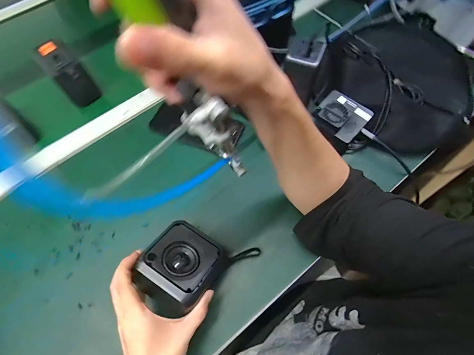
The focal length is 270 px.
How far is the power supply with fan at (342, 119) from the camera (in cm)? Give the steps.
Edge pixels: (323, 99), (362, 129)
True size: about 8.0 cm
Apparent size = sqrt((362 - 323)^2 + (129 - 99)^2) = 49 px
Distance = focal length * true size / apparent size = 270 * 8.0 / 49 = 44.1 cm
